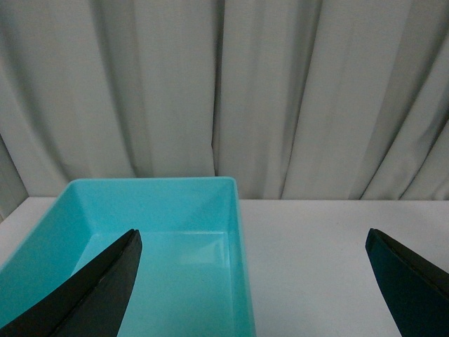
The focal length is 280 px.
I need to point straight at the turquoise plastic bin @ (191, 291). How much left/right, how much up/down?
Lining the jaws up with the turquoise plastic bin requires a translation of 5.2 cm to the left and 24.6 cm down.
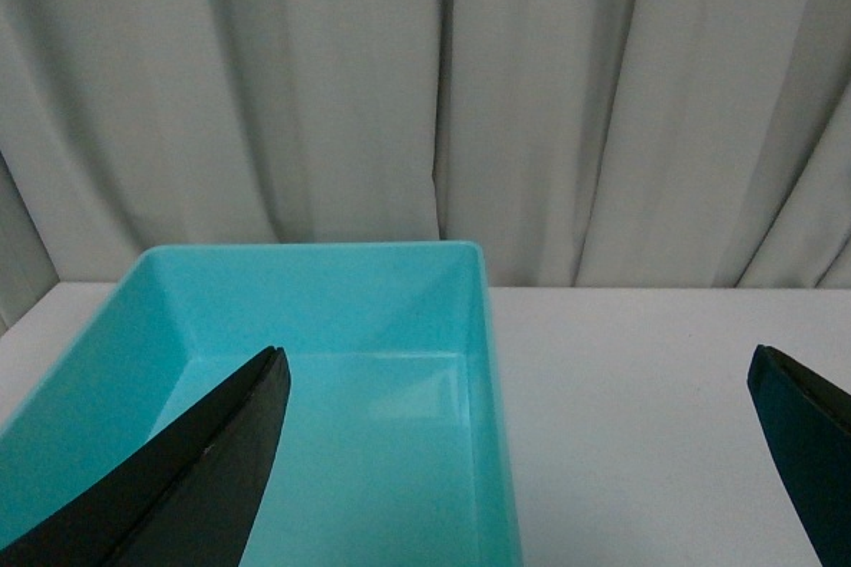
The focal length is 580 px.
I need to point straight at the turquoise plastic bin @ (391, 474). How much left/right, how much up/down?
Lining the jaws up with the turquoise plastic bin requires a translation of 5.2 cm to the left and 24.7 cm down.
